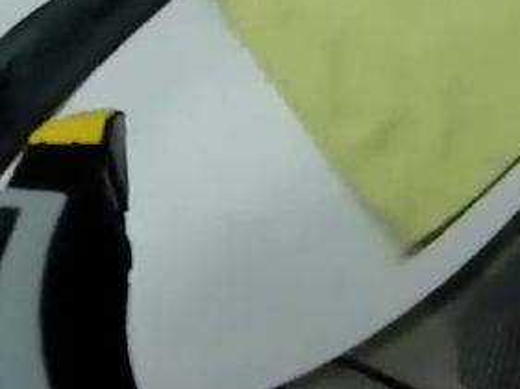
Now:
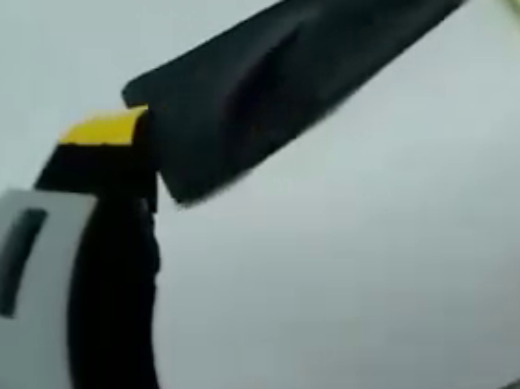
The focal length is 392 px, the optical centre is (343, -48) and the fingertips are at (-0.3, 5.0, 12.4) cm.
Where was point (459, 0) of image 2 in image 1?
out of view
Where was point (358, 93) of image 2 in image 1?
[66, 106]
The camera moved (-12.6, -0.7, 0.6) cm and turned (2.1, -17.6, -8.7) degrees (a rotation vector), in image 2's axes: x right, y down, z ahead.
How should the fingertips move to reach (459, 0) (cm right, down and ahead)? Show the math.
Match in image 1: out of view, so can't triangulate
Depth ≈ 26.2 cm
Right of the camera ≈ 8.0 cm
Down from the camera ≈ 3.4 cm
From the fingertips = (right, down, depth) − fingertips = (8.0, 3.4, 26.2) − (-0.3, 5.0, 12.4) = (8.3, -1.6, 13.8) cm
Between the fingers? no
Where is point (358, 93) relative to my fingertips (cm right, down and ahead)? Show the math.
Match in image 1: (66, 106)
Lens distortion: too large to triangulate
Depth ≈ 21.1 cm
Right of the camera ≈ 0.8 cm
Down from the camera ≈ 8.0 cm
From the fingertips = (right, down, depth) − fingertips = (0.8, 8.0, 21.1) − (-0.3, 5.0, 12.4) = (1.1, 3.0, 8.7) cm
Between the fingers? no
